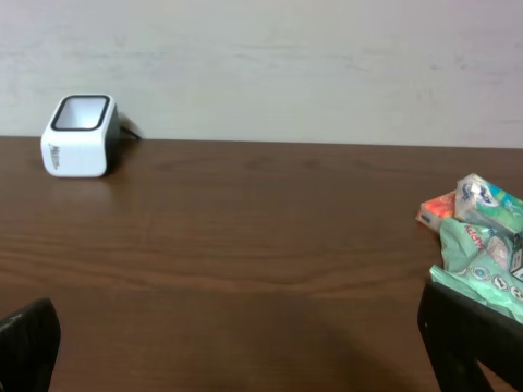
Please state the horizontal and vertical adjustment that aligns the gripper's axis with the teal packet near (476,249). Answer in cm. 22 cm to the right; 11 cm down
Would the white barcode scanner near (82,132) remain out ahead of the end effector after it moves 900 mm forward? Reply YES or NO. NO
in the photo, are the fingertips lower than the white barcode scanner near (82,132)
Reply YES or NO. YES
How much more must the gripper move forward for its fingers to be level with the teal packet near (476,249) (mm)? 197 mm
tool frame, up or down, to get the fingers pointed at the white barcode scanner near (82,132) down
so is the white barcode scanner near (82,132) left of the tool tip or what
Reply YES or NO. YES
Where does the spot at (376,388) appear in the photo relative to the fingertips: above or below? below
